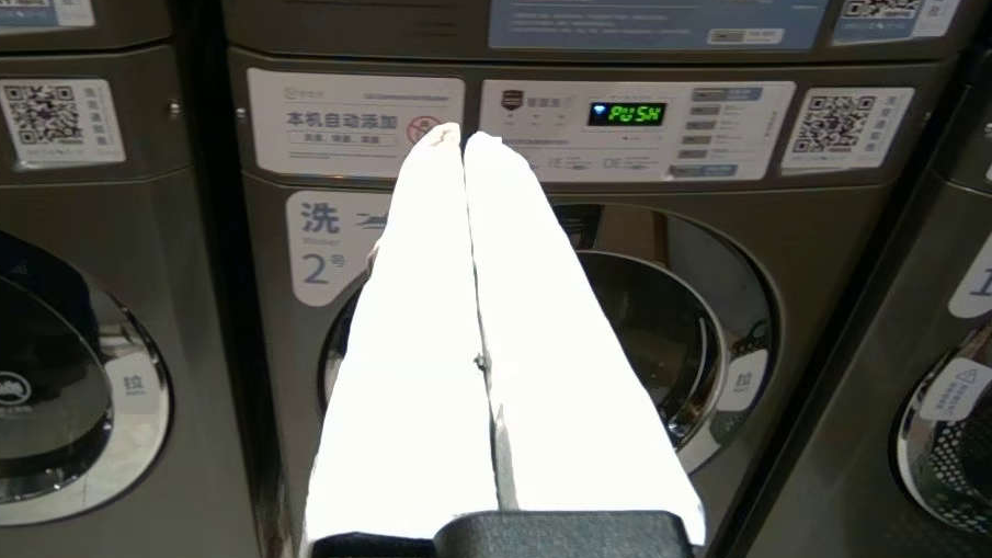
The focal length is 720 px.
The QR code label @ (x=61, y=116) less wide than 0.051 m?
no
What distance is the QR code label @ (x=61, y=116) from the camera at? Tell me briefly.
That's 0.654 m.
